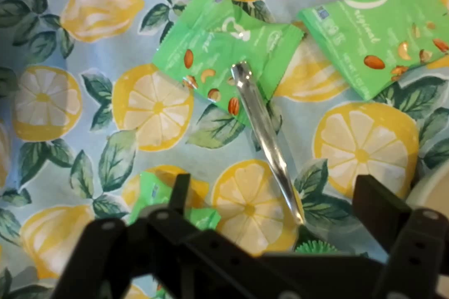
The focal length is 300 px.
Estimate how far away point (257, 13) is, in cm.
25.6
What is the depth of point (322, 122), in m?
0.242
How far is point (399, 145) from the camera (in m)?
0.225
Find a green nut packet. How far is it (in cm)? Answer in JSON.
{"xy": [155, 191], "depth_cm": 24.2}
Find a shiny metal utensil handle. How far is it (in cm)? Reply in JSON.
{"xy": [253, 104], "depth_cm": 24.3}
